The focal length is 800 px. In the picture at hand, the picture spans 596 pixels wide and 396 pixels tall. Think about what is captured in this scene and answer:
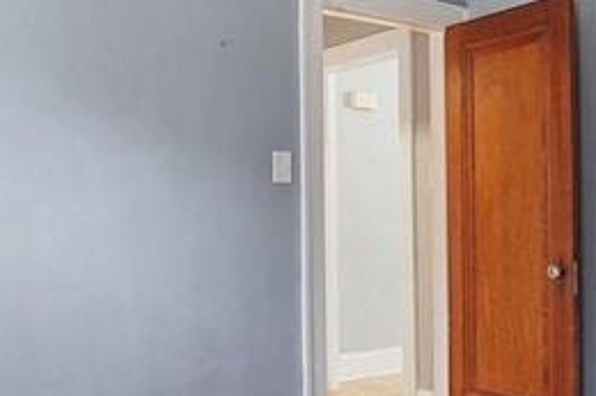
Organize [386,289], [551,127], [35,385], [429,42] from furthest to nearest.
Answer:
[386,289] → [429,42] → [551,127] → [35,385]

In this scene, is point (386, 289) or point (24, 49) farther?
point (386, 289)

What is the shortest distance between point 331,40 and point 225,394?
8.52 feet

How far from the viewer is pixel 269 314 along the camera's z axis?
131 inches

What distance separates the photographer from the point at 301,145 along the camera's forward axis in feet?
11.2

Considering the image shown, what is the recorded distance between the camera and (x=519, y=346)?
3.47 m

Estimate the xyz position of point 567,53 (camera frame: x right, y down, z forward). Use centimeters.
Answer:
(112, -60, 328)

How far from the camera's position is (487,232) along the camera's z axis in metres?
3.67

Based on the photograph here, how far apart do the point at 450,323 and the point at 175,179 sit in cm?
159

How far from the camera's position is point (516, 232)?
11.5 ft

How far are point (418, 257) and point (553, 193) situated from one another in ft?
3.75

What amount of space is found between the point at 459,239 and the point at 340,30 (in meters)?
1.75

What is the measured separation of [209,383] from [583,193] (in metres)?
1.78

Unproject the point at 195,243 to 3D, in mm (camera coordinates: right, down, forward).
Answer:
(-388, 180, 3155)

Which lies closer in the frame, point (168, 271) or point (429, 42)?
point (168, 271)

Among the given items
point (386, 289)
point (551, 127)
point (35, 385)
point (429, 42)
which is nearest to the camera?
point (35, 385)

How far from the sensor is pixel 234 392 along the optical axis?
3.22 metres

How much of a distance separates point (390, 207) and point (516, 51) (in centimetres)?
253

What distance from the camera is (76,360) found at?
9.49ft

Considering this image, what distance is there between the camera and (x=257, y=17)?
3.34 meters

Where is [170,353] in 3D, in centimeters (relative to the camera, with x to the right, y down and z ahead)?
(-48, 60, 308)

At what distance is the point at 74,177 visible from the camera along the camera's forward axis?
292cm

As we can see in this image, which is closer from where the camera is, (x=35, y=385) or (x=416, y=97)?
(x=35, y=385)
